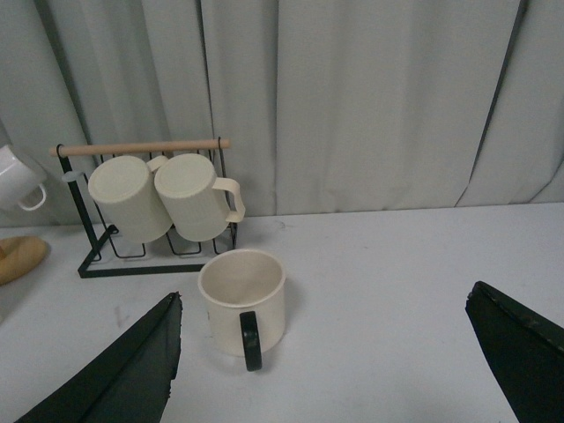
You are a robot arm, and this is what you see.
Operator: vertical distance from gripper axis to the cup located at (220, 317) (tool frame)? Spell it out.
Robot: Down one hundred ninety-six millimetres.
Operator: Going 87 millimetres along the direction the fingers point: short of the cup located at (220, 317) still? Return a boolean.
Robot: True
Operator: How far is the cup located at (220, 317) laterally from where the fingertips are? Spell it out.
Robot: Left seventy-one millimetres.
